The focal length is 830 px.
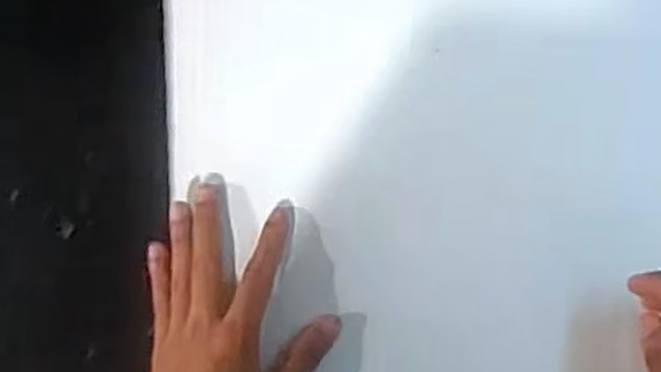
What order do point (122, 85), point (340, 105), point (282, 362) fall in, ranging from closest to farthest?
point (282, 362) < point (340, 105) < point (122, 85)

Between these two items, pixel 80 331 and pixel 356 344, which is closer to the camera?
pixel 356 344

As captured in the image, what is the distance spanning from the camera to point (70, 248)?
0.627 m

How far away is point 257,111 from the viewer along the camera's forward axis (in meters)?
0.589

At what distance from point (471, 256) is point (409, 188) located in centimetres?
6.2

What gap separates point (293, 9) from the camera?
594mm

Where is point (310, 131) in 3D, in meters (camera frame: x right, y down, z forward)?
(-0.012, -0.037, 0.583)

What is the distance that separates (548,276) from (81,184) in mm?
342

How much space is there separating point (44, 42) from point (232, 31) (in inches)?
6.00

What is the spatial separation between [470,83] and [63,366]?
34.7 centimetres

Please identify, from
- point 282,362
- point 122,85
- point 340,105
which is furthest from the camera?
point 122,85

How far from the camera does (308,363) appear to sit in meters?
0.533

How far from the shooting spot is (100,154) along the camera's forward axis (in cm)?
63.8

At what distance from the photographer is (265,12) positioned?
0.598 meters

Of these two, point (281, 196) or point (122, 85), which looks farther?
point (122, 85)

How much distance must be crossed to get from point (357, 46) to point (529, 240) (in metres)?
0.179

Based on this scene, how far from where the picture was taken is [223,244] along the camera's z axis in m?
0.567

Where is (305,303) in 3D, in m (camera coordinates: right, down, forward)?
(-0.015, 0.077, 0.550)

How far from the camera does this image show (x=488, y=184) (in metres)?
0.548

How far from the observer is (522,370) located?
529 mm

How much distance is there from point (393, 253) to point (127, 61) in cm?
25.3

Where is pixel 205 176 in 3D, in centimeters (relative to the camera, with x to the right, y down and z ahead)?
(-8.3, -0.6, 58.5)

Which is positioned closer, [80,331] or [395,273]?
[395,273]
